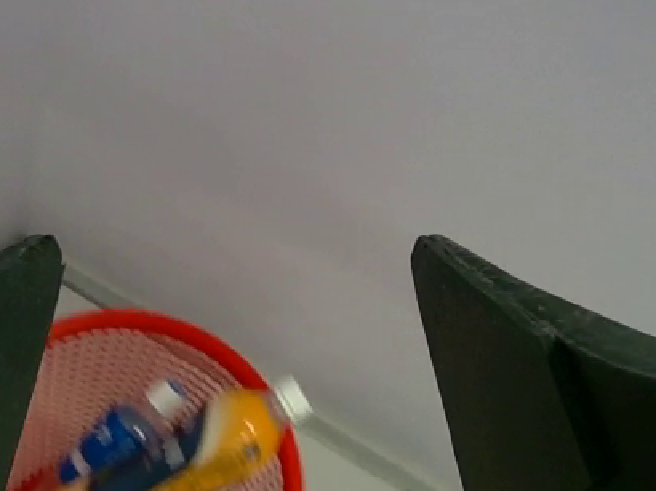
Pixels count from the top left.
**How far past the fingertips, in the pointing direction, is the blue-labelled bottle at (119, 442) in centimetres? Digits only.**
7.4

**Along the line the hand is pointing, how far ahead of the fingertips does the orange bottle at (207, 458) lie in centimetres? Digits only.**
4.4

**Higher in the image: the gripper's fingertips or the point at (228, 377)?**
the gripper's fingertips

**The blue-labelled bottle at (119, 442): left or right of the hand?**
left

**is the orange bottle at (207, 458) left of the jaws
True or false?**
true

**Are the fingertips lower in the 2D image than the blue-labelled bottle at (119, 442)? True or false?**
false

